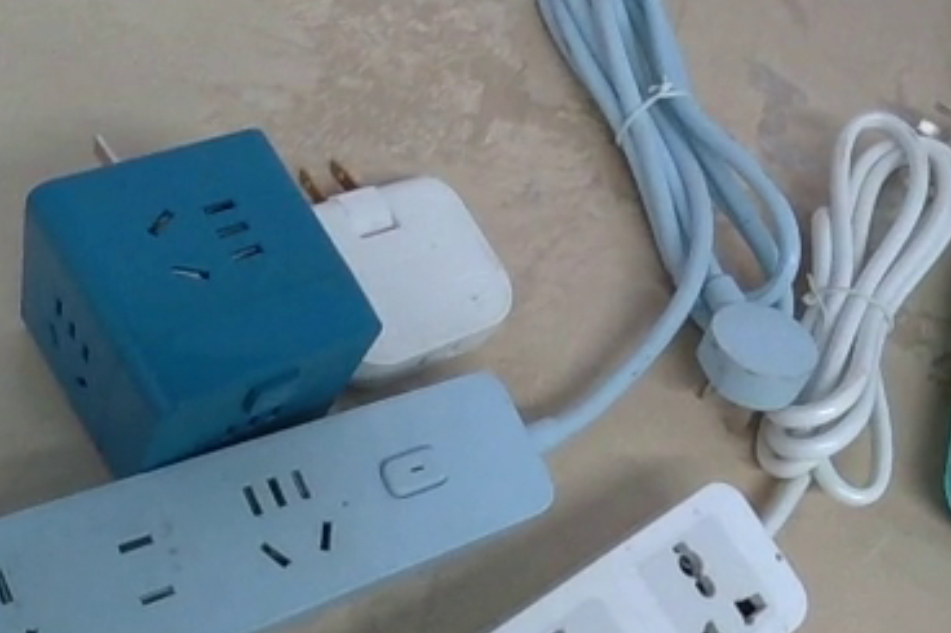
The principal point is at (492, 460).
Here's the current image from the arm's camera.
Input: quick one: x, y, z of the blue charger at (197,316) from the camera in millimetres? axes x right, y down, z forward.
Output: (-63, -31, 216)
